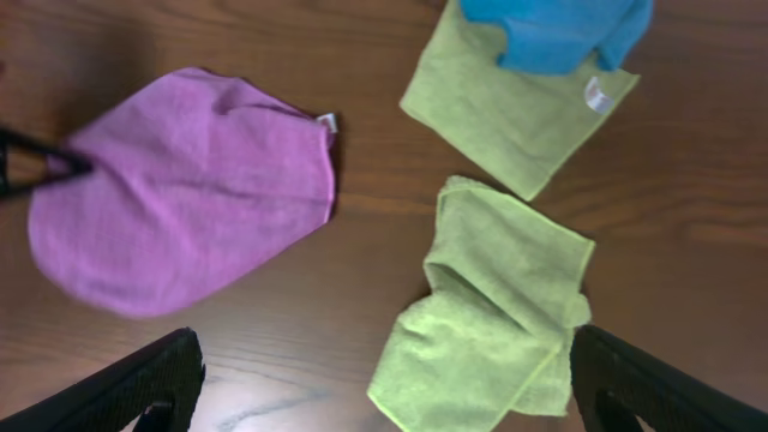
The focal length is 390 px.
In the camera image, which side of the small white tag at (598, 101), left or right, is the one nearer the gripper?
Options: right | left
left
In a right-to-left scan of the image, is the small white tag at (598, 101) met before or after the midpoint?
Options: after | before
before
